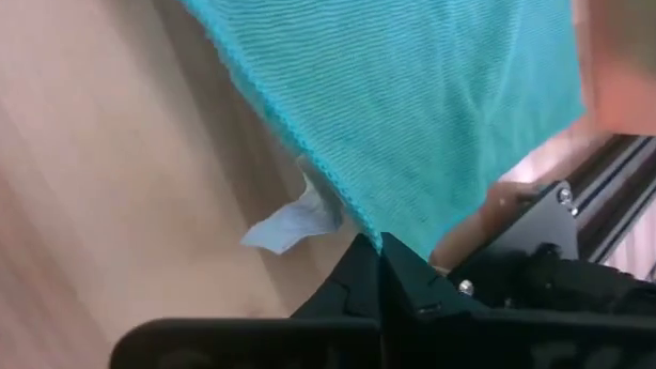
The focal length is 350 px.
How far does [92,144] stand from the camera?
0.324 feet

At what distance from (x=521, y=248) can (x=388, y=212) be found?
0.286ft

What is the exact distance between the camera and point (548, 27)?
218 mm

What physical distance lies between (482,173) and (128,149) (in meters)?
0.168

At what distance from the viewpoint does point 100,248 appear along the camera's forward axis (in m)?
0.102

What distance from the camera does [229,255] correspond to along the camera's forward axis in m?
0.122

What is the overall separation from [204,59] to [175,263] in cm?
6.7

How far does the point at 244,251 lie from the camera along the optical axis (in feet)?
0.411

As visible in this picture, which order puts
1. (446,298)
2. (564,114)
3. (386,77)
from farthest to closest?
(564,114), (386,77), (446,298)

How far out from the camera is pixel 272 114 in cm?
12.2

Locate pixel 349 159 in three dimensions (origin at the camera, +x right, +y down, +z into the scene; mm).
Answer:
(9, -10, 143)

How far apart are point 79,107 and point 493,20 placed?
0.193m

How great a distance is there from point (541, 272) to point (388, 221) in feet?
0.283

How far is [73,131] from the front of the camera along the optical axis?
0.316 feet

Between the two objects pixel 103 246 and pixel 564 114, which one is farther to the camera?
pixel 564 114

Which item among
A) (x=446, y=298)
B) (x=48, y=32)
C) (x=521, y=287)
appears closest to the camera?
(x=446, y=298)

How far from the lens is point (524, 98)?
0.211 m

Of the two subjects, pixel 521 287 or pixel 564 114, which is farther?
pixel 564 114

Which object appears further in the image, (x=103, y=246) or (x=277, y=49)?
(x=277, y=49)

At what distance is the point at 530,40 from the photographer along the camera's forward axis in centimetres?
20.8

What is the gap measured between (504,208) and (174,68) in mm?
195

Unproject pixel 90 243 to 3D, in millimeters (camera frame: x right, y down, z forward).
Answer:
(-68, 17, 100)

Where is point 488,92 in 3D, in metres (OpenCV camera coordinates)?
(0.088, -0.050, 0.186)
